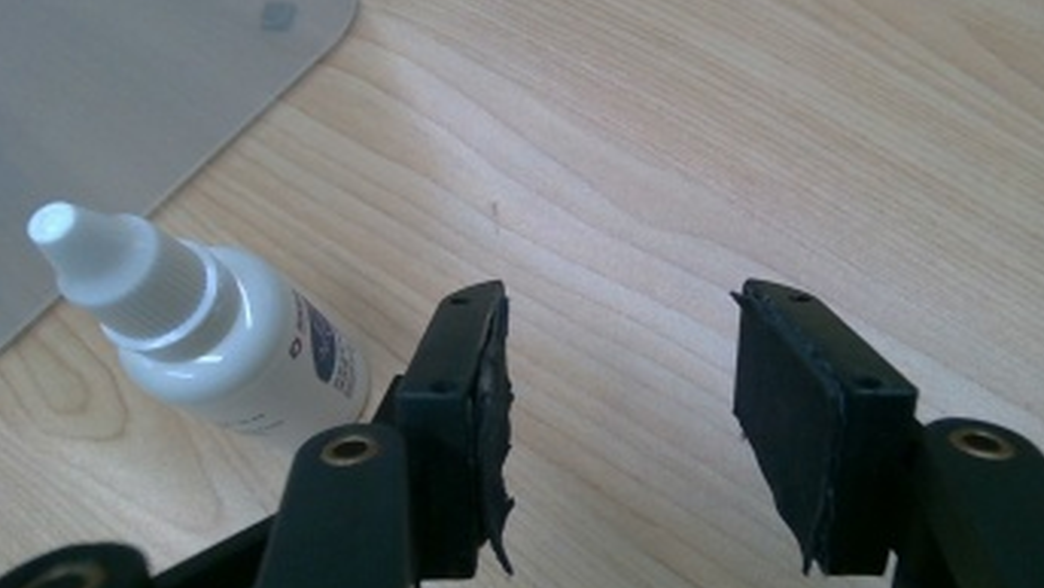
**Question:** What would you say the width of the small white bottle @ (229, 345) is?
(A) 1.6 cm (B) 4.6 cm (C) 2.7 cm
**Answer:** C

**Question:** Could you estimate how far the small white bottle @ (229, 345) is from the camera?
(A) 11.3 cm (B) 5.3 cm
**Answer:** A

